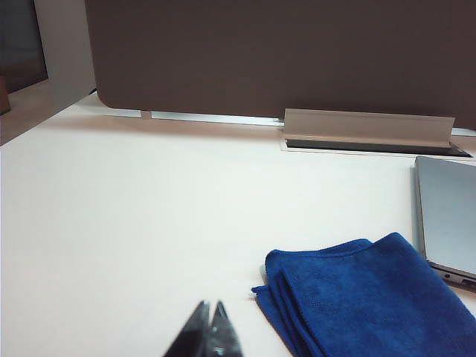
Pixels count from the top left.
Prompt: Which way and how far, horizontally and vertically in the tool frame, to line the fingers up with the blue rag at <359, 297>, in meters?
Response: right by 0.112 and down by 0.162

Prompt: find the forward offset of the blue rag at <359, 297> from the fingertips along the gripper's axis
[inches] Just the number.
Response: 6.0

